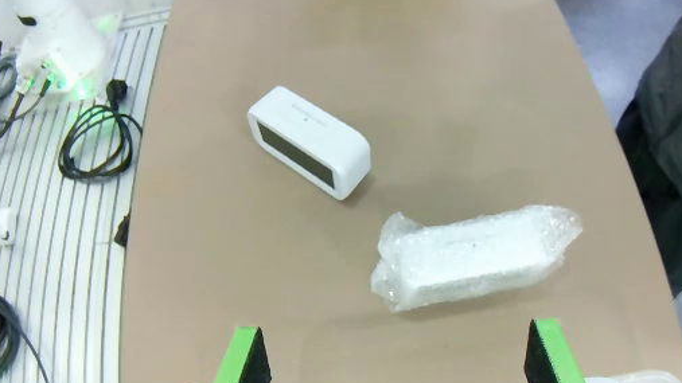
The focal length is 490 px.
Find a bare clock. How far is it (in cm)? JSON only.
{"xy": [308, 141], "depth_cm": 48.2}
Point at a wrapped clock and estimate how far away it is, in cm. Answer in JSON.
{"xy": [476, 257], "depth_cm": 41.8}
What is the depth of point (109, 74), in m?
0.81
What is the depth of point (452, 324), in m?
0.47
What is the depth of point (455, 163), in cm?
55.4
